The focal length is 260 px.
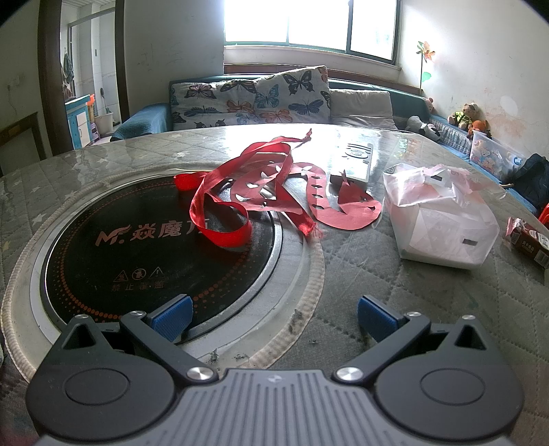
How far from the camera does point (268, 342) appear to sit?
0.132 m

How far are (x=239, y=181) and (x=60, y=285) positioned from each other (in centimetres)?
20.3

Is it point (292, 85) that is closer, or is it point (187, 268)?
point (187, 268)

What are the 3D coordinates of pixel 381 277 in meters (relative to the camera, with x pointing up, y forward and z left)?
(-0.028, 0.170, -0.077)

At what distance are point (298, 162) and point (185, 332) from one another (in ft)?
0.808

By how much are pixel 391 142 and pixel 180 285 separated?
1.561 ft

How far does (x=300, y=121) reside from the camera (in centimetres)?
163.4

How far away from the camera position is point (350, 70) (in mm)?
2240

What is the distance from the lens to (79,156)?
376 millimetres

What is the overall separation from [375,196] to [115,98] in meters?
4.348

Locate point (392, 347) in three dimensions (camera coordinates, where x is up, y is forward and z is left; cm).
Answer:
(-3.3, 6.7, -3.6)

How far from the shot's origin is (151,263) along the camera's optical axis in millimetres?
178

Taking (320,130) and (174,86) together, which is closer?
(320,130)

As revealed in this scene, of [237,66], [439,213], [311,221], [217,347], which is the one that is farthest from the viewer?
[237,66]

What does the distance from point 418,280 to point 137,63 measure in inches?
81.67

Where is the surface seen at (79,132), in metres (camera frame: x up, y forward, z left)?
(1.233, 2.141, 2.269)

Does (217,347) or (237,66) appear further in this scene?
(237,66)

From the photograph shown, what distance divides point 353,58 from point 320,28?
0.484 meters

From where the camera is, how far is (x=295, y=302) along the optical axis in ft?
0.509

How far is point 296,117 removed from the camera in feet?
5.307

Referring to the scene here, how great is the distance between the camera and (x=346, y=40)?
206.8cm

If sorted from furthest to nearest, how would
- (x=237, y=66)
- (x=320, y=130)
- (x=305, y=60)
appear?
(x=305, y=60), (x=237, y=66), (x=320, y=130)

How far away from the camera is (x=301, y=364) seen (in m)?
0.122
